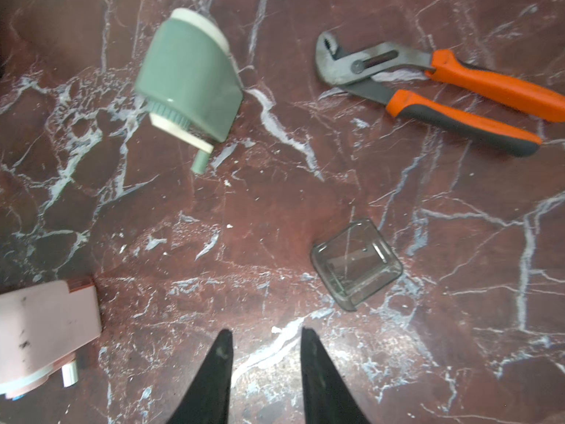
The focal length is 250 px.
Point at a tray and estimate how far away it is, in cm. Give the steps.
Position in the image: (357, 264)
Endpoints: (324, 285), (385, 241)
Apparent size = sqrt((385 - 324)**2 + (285 - 241)**2) = 75 px
True size ~ 6.5 cm
Distance from the camera = focal length * true size / apparent size = 250 * 6.5 / 75 = 21.7 cm
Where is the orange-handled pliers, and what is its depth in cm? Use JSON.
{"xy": [478, 85], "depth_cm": 19.8}
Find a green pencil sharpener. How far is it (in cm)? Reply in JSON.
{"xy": [186, 79], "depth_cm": 17.6}
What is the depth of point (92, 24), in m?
0.297
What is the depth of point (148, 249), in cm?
26.3
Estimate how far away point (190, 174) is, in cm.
25.9
